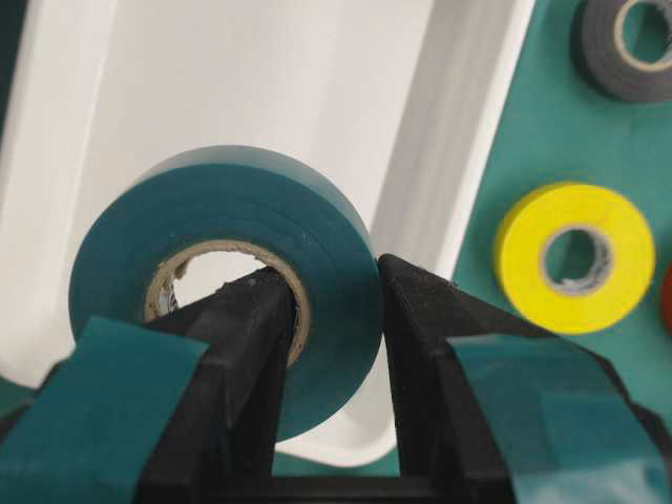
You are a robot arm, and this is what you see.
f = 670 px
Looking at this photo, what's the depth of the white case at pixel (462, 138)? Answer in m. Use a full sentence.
The white case at pixel (462, 138) lies at roughly 0.323 metres from the camera.
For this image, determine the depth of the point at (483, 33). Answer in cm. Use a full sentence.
Measured from the camera, the point at (483, 33) is 32.4 centimetres away.
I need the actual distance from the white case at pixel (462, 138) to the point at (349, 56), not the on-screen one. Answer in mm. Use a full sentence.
The direct distance between the white case at pixel (462, 138) and the point at (349, 56) works out to 72 millimetres.
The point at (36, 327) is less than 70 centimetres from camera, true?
yes
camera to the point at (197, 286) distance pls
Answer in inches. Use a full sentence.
From where the picture was taken, the point at (197, 286) is about 14.2 inches away.
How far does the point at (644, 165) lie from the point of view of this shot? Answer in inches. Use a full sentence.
Seen from the camera, the point at (644, 165) lies at a depth of 13.5 inches.
